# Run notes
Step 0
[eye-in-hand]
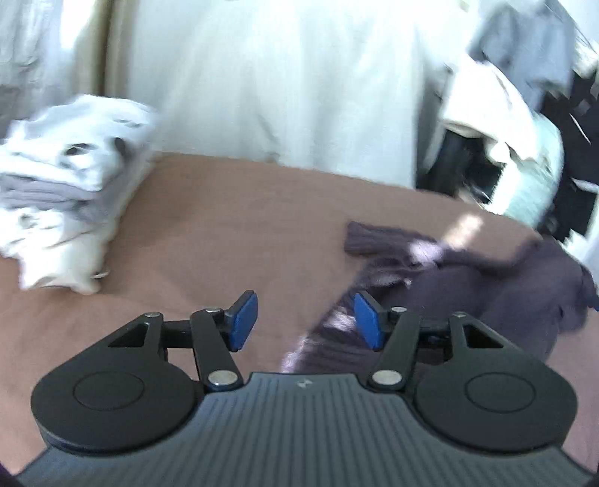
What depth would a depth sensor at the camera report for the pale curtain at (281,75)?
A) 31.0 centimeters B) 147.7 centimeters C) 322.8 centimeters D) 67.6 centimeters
D)
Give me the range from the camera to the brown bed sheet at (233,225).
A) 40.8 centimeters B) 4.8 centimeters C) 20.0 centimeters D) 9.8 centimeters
A)
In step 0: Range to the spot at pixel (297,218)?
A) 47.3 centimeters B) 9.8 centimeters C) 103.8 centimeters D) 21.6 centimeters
A)
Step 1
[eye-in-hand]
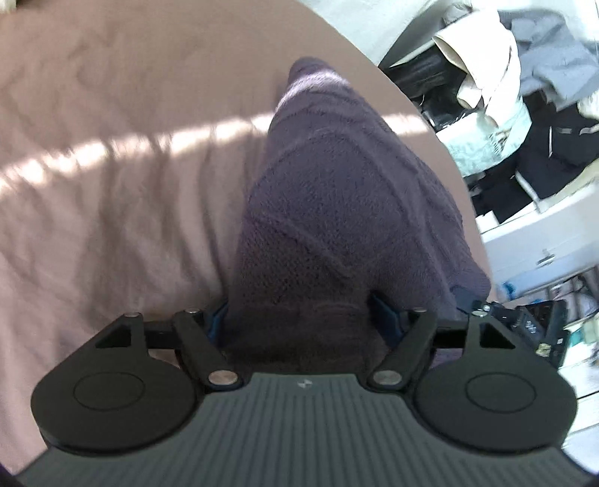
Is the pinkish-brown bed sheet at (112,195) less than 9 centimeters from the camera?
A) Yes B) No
B)
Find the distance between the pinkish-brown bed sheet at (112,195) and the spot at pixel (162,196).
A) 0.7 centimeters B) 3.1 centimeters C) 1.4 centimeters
B)
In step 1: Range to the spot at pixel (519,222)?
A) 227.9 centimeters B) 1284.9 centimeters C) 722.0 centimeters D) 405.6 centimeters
A)
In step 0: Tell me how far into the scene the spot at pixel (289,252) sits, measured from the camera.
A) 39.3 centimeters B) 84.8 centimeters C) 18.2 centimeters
A)
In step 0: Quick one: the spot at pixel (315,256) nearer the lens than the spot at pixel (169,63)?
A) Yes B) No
A)
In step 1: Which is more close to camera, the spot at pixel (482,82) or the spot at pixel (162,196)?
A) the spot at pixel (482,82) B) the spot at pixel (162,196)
B)
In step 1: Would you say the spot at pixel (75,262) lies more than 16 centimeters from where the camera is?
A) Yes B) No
B)
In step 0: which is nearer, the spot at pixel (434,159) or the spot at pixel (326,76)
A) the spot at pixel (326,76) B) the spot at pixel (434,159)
A)
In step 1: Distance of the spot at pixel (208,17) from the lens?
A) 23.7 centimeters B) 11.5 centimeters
A)
